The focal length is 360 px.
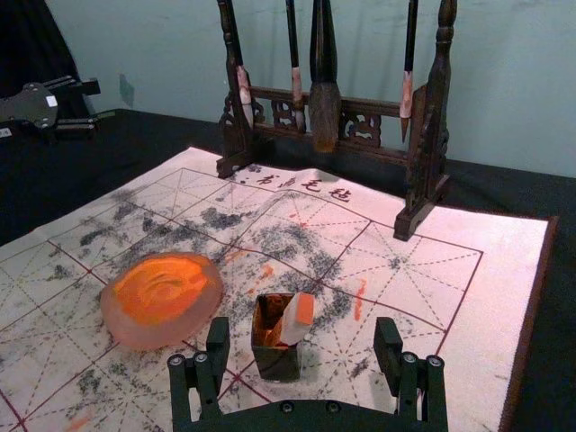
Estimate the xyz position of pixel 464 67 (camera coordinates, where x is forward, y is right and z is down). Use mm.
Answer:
(374, 191, -159)

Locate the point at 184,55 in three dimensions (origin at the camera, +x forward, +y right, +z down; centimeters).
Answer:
(63.0, -18.0, -28.8)

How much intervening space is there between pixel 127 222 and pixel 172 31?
0.396m

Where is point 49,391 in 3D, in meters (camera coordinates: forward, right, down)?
(0.237, -0.159, 0.118)

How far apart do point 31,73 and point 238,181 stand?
727 millimetres

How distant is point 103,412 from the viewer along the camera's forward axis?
0.219 metres

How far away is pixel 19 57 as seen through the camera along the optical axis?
81.9 cm

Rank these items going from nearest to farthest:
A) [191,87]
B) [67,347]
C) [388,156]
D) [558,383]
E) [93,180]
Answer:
1. [558,383]
2. [67,347]
3. [388,156]
4. [93,180]
5. [191,87]

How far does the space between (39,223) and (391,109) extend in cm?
42.3

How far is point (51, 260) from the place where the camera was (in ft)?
1.183

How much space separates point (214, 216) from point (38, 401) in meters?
0.219

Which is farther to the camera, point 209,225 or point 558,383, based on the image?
point 209,225

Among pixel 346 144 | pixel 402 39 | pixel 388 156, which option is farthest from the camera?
pixel 402 39

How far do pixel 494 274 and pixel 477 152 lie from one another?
0.195 meters

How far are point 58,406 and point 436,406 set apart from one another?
233 millimetres

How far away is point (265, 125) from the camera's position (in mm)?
439

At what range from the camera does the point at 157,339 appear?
0.829ft

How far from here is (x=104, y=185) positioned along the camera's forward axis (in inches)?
19.47

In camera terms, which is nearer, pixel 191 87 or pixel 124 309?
pixel 124 309

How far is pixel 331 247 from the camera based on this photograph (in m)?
0.317

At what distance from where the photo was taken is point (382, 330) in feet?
0.506

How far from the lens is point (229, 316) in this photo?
269 mm

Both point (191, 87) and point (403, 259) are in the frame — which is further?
point (191, 87)
